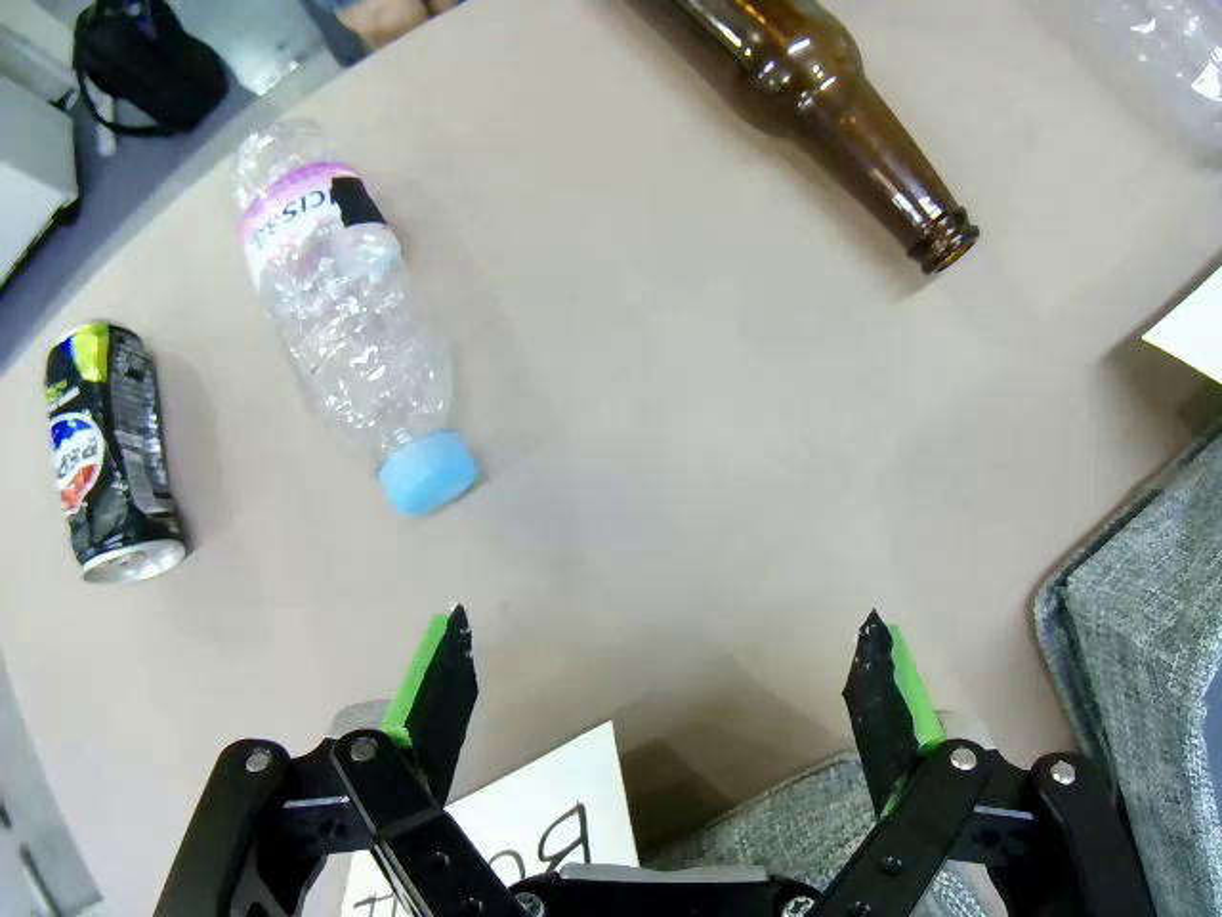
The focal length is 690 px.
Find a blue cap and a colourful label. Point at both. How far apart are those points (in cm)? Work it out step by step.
Blue cap: at (428, 472), depth ≈ 22.2 cm
Colourful label: at (77, 459), depth ≈ 23.6 cm
Gap in the image plane ≈ 17.0 cm
Depth gap = 23.6 − 22.2 = 1.4 cm
Total distance = √(gap in the image plane² + depth gap²) = √(17.0² + 1.4²) = 17.1 cm
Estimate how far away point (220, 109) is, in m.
1.353
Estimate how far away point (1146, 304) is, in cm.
21.9
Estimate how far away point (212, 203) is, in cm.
28.9
